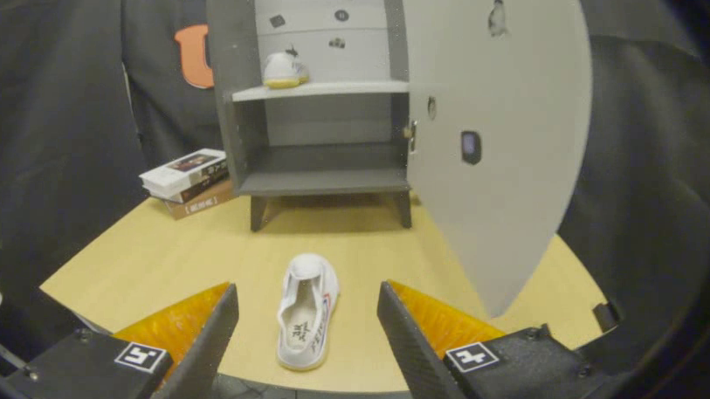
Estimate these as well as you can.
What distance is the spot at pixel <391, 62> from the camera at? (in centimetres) approx. 66.2 cm
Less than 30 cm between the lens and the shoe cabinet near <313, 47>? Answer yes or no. no
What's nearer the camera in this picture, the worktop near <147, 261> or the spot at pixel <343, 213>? the worktop near <147, 261>
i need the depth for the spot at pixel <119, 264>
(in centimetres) approx. 43.5 cm
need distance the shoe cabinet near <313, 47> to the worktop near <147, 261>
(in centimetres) approx. 73.7 cm
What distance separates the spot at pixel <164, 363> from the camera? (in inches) approx. 2.3 in
